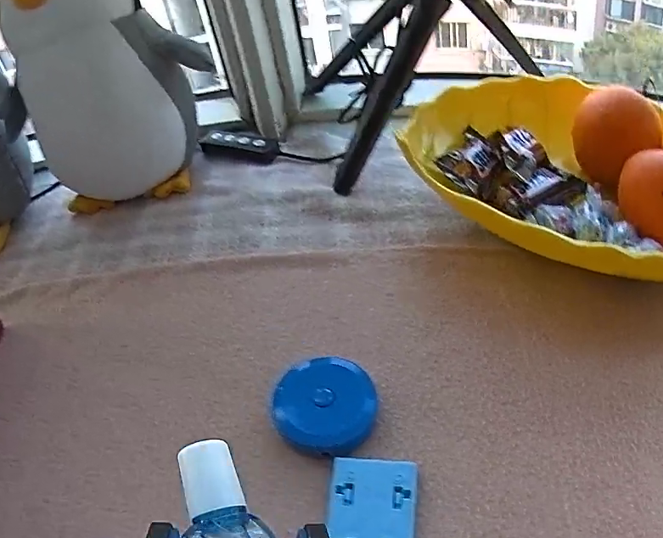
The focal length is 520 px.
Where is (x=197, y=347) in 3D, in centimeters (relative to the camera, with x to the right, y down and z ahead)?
(-7.4, 4.3, 28.1)

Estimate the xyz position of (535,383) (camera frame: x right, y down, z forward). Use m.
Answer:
(0.105, 0.052, 0.249)

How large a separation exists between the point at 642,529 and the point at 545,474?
0.06m

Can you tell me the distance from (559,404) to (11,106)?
41.9 cm

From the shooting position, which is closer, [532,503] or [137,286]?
[532,503]

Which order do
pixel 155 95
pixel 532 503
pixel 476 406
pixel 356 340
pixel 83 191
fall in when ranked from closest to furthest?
pixel 532 503
pixel 476 406
pixel 356 340
pixel 155 95
pixel 83 191

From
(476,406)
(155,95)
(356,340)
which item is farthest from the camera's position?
(155,95)

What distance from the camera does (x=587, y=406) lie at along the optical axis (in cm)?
23.7

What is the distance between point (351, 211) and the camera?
0.36 meters

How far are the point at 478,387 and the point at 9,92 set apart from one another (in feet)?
1.27

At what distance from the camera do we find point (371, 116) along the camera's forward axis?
0.35 metres

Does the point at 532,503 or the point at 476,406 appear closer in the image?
the point at 532,503

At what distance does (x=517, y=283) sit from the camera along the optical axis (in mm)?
300

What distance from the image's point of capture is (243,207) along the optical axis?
0.37m

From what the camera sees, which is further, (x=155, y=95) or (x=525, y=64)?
(x=525, y=64)

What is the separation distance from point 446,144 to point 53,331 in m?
0.29

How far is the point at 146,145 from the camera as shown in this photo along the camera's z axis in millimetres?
363

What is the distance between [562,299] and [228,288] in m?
0.20

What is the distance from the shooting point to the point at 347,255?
1.063 feet

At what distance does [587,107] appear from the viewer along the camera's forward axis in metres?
0.34

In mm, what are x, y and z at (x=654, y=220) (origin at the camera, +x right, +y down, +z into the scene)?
(199, -43, 280)

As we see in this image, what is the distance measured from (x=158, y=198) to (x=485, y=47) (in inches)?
12.55

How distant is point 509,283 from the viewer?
299 mm
